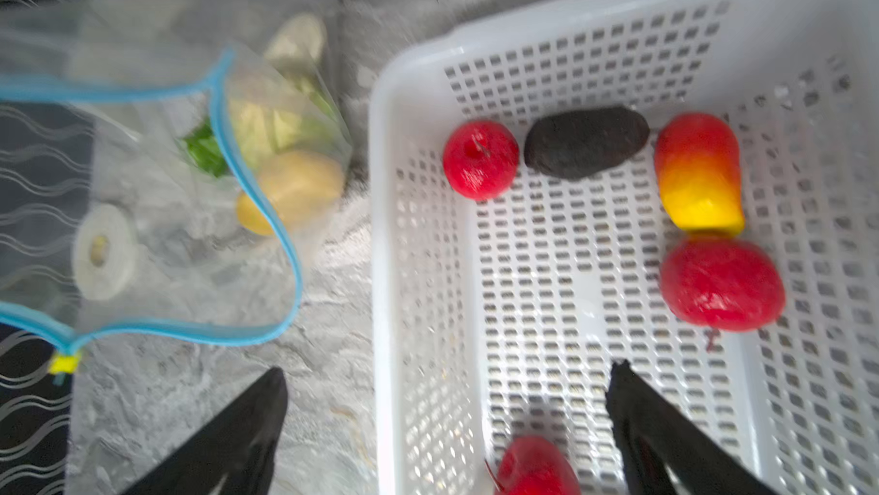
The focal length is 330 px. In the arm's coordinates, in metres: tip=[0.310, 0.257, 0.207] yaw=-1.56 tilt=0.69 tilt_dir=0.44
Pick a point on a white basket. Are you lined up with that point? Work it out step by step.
White basket: at (518, 284)
Where the gripper would land if it went straight down: (519, 298)
Offset right in the picture: about -0.001 m
Offset up in the picture: about 0.010 m
Picture right, in the arm's axes = (cos(yaw), sin(yaw)) = (cos(-1.56), sin(-1.56)) = (0.011, -1.000)
Picture up, in the arm's axes = (-sin(yaw), cos(yaw)) = (1.000, 0.011)
Move = offset right * picture right + offset up * picture up = -0.001 * (0.011, -1.000) + 0.010 * (1.000, 0.011) = (0.010, 0.001) m
New position = tip + move = (0.310, 0.257) + (0.010, 0.001) = (0.320, 0.258) m
Length of the move = sqrt(0.010^2 + 0.001^2) = 0.010 m
Lined up (within 0.02 m)? 0.010 < 0.02, so yes
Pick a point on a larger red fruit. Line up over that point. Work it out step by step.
Larger red fruit: at (534, 472)
Where the gripper would land if it went straight down: (519, 298)
Offset right in the picture: about 0.011 m
Offset up in the picture: about -0.098 m
Picture right, in the arm's axes = (cos(yaw), sin(yaw)) = (cos(-1.56), sin(-1.56)) = (0.011, -1.000)
Picture up, in the arm's axes = (-sin(yaw), cos(yaw)) = (1.000, 0.011)
Move = offset right * picture right + offset up * picture up = 0.011 * (0.011, -1.000) + (-0.098) * (1.000, 0.011) = (-0.098, -0.012) m
New position = tip + move = (0.310, 0.257) + (-0.098, -0.012) = (0.212, 0.245) m
Length of the move = sqrt((-0.098)^2 + (-0.012)^2) = 0.099 m
Lined up before moving (within 0.02 m)? 0.099 >= 0.02, so no
